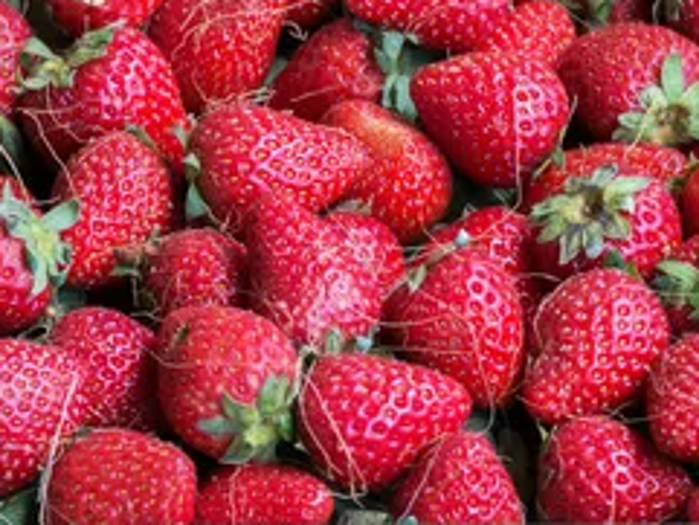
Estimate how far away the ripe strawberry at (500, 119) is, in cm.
84.6
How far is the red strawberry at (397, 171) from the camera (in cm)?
84.3
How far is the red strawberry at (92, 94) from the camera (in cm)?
85.4
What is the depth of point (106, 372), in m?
0.805
